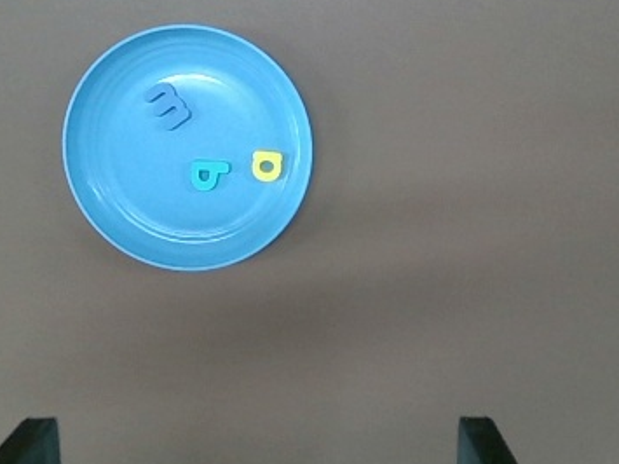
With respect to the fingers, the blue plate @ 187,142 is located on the left.
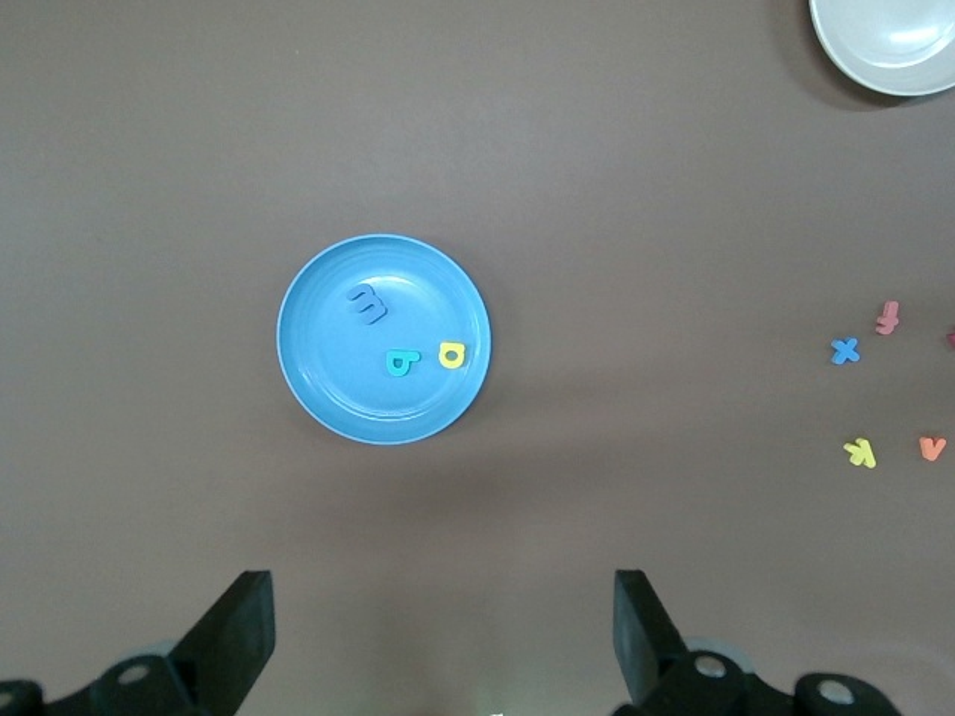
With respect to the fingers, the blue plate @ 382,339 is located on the left.
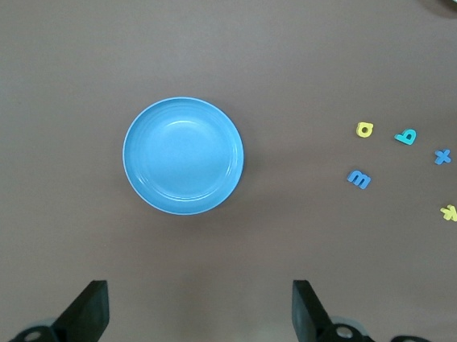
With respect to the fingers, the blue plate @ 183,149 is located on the left.
